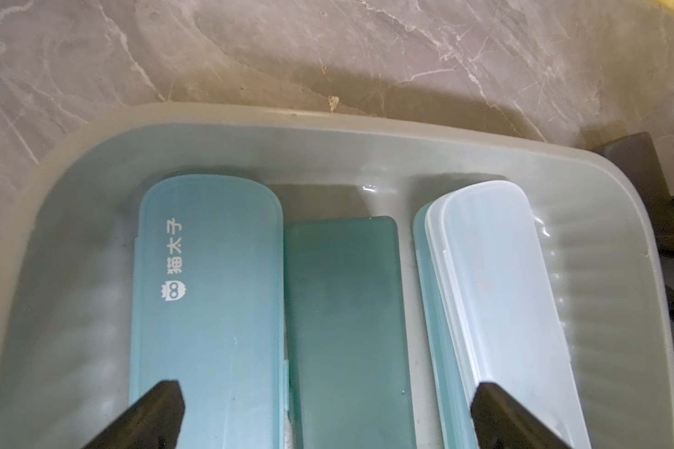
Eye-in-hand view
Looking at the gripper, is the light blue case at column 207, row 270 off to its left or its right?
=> left
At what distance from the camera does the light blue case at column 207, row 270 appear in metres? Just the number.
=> 0.159
